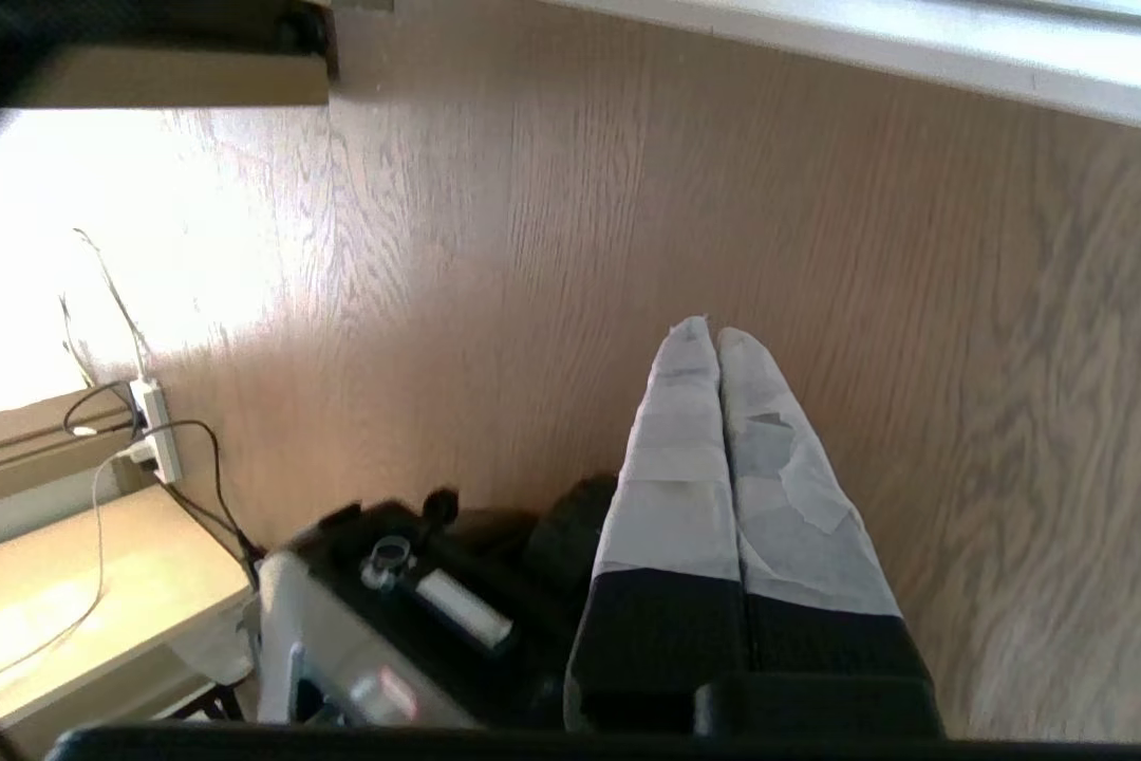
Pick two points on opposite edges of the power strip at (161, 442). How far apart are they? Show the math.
Real size ≈ 22.0 cm
Endpoints: (142, 378), (173, 482)
Size in the image = √((173 − 142)² + (482 − 378)²) = 109 px
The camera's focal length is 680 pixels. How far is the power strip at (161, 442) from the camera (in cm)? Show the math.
Depth = focal length × real size / size in the image = 680 × 22.0 / 109 = 137.2 cm
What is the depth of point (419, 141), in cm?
60.5
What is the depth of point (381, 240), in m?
0.688
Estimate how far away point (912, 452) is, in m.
0.431
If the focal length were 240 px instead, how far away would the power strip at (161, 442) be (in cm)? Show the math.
Depth = focal length × real size / size in the image = 240 × 22.0 / 109 = 48.4 cm
